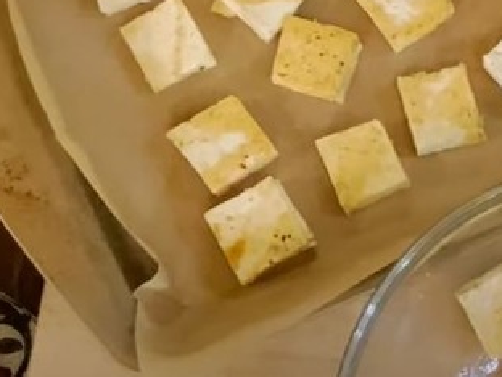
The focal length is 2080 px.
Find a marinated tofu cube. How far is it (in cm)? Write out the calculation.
Pixel: (224, 144)
Edges: (171, 129), (275, 158)
Apparent size = √((275 − 171)² + (158 − 129)²) = 108 px
True size ≈ 5.0 cm
Distance = focal length × true size / apparent size = 2080 × 5.0 / 108 = 96.3 cm
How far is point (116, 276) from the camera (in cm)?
92.3
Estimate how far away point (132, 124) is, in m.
0.98
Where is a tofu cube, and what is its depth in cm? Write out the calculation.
Pixel: (259, 229)
Edges: (218, 240), (303, 218)
Apparent size = √((303 − 218)² + (240 − 218)²) = 88 px
True size ≈ 4.0 cm
Distance = focal length × true size / apparent size = 2080 × 4.0 / 88 = 94.5 cm
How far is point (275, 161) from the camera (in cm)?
97.7
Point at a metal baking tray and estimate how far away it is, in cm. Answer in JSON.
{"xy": [110, 250], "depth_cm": 93.2}
